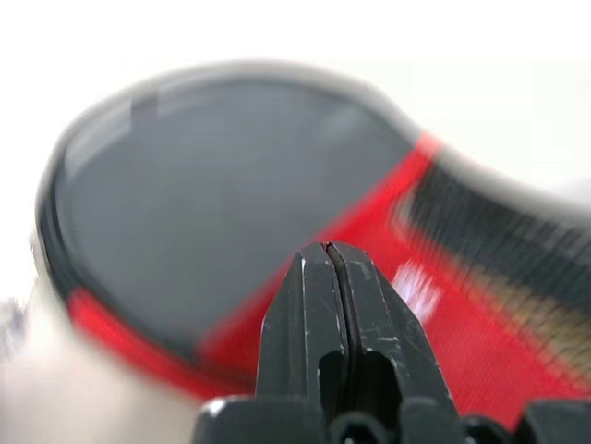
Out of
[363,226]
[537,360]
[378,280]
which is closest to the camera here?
[378,280]

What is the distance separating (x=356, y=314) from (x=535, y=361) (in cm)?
7.1

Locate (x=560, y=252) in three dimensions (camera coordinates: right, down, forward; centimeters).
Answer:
(10.6, 1.1, 14.4)

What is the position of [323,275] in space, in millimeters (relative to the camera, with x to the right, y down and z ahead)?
(6, 10, 72)

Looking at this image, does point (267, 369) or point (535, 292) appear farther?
point (535, 292)

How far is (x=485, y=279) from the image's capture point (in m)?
0.14

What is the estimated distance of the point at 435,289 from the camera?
119 millimetres

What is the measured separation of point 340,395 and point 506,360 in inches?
2.56

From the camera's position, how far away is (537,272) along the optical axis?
14.3 cm

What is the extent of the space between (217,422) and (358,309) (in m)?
0.03

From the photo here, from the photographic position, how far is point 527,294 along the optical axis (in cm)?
13.9

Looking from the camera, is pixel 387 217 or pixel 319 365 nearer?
pixel 319 365

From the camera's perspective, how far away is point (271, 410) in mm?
52

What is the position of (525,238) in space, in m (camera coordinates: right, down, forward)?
(0.095, 0.006, 0.150)

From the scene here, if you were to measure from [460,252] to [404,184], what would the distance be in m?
0.04

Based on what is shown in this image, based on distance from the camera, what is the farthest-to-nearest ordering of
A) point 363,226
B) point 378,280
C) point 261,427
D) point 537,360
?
point 363,226
point 537,360
point 378,280
point 261,427

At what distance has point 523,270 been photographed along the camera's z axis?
144 mm

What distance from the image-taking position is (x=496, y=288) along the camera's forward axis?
0.462ft

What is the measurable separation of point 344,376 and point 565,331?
0.346ft

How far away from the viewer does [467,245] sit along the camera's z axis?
15.1cm

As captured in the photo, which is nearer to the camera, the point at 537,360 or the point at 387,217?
the point at 537,360

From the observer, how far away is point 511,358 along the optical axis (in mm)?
102
